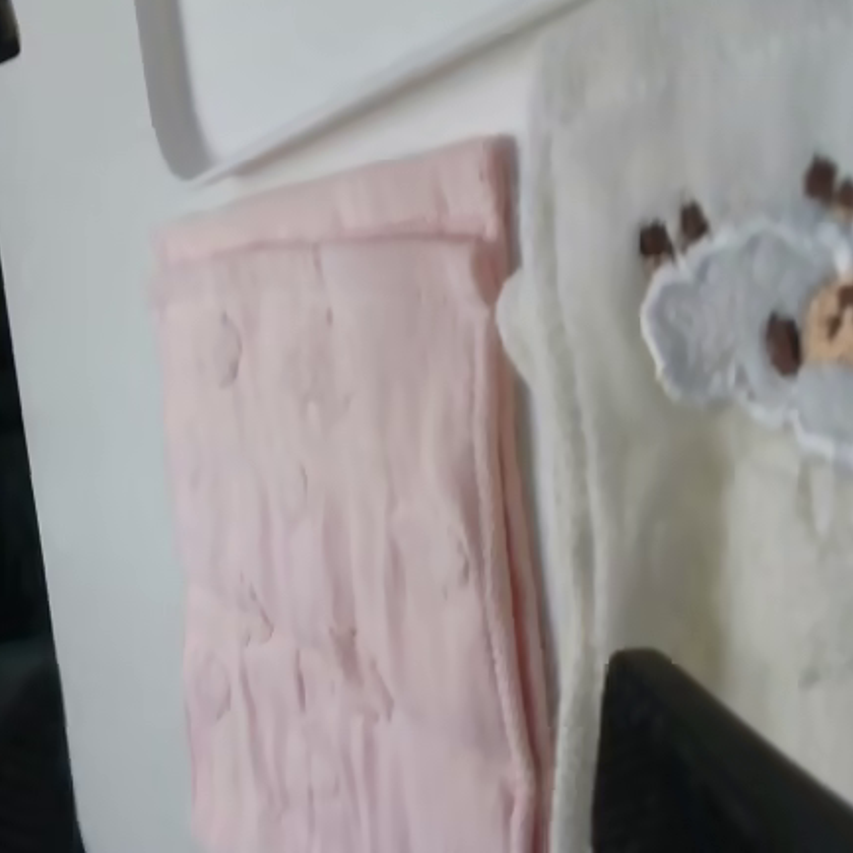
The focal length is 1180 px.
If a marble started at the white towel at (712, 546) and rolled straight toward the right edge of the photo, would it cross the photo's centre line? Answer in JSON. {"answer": "no"}
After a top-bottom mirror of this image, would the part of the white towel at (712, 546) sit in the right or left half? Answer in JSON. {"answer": "right"}
